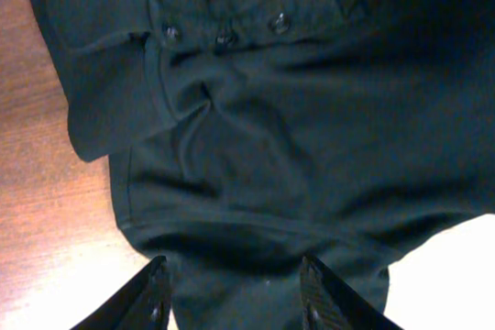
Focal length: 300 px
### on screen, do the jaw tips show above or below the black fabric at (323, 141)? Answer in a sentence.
In the 2D image, the jaw tips are below the black fabric at (323, 141).

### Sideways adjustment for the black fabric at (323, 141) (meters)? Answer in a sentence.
The lateral offset of the black fabric at (323, 141) from the gripper fingertips is 0.060m to the right.

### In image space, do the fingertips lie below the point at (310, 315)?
No.

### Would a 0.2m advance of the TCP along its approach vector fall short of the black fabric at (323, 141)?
no

